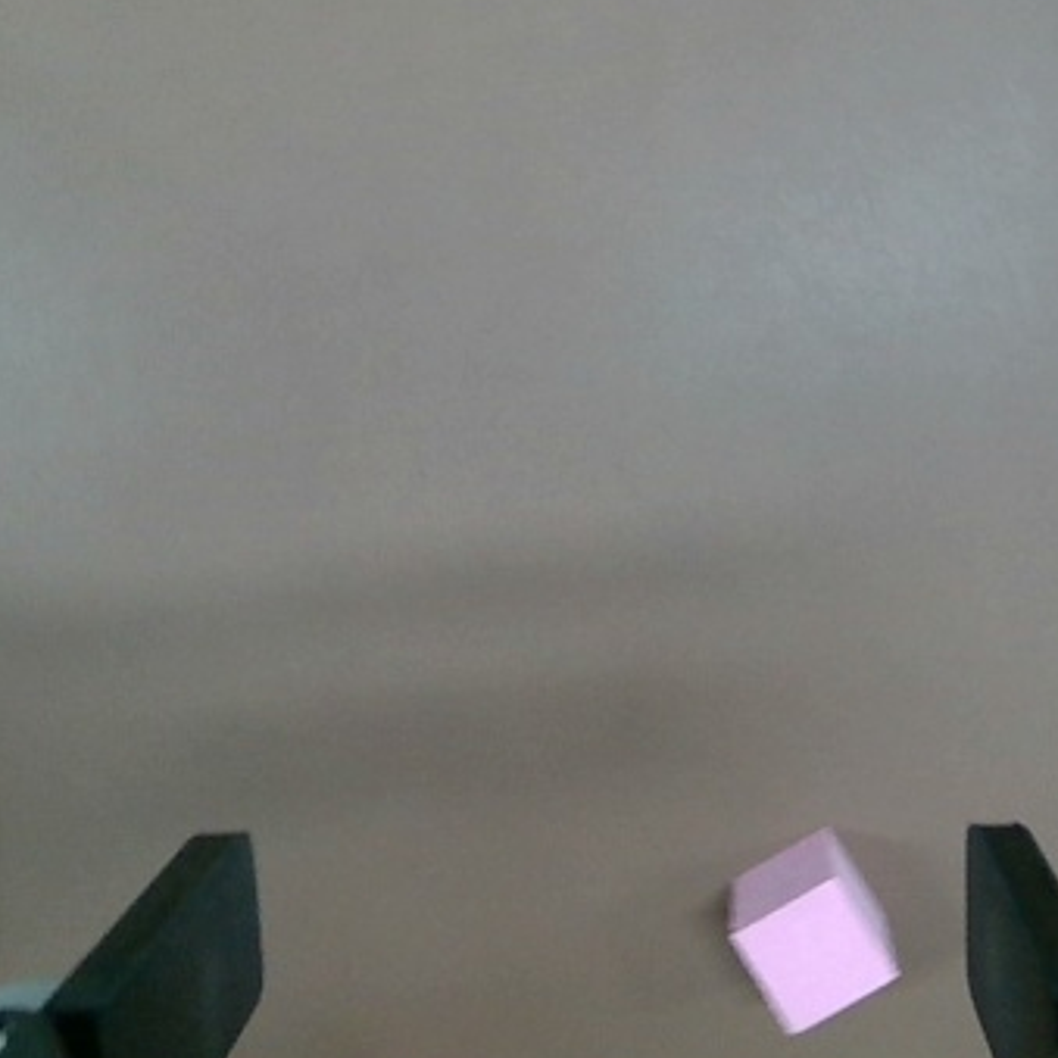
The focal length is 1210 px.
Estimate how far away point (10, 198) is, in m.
0.657
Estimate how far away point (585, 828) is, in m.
0.655
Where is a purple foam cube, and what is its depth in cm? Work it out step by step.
Pixel: (806, 928)
Edge pixels: (769, 859), (851, 1003)
Apparent size = sqrt((851 - 769)**2 + (1003 - 859)**2) = 166 px
Real size ~ 8.1 cm
Depth = focal length * real size / apparent size = 1210 * 8.1 / 166 = 59.0 cm
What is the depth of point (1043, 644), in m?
0.642
